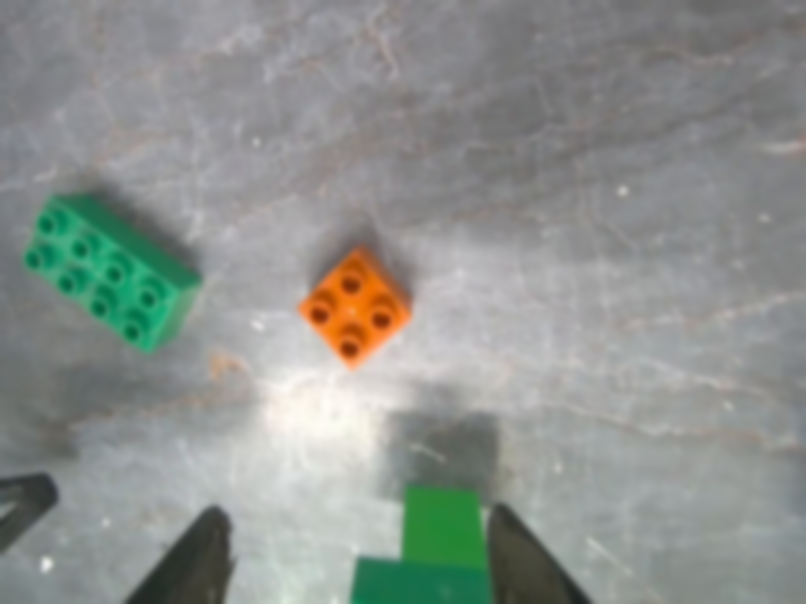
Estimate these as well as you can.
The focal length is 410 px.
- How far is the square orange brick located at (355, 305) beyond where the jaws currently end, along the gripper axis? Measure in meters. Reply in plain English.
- Looking down the gripper's axis, the fingertips are behind the square orange brick located at (355, 305) by 0.07 m.
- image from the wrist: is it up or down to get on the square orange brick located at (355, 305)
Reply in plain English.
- To be aimed dead at the square orange brick located at (355, 305), I should move in my camera view up.
